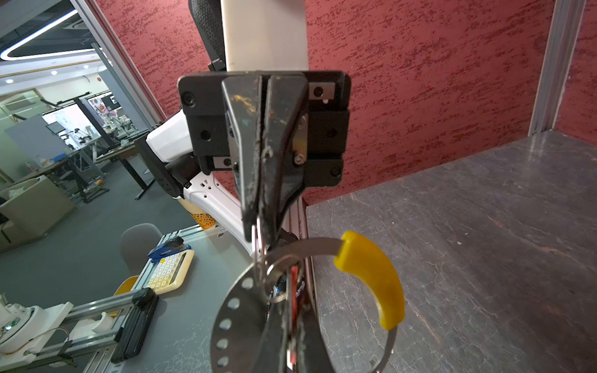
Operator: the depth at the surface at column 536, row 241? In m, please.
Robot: around 0.442 m
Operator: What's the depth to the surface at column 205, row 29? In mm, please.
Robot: around 196 mm
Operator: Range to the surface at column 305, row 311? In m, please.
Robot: around 0.081 m
